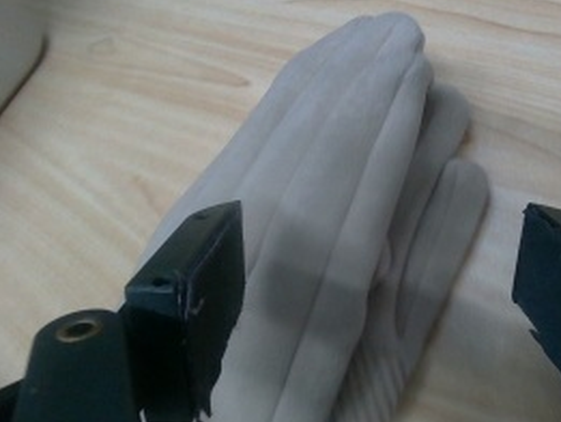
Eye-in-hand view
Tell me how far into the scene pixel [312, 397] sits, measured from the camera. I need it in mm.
94 millimetres
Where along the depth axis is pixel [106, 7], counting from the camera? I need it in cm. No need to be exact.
27 centimetres
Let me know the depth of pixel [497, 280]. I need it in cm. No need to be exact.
13 centimetres
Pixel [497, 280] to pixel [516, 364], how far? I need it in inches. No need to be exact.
1 inch
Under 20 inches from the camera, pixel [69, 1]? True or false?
true
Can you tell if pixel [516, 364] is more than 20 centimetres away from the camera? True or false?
false
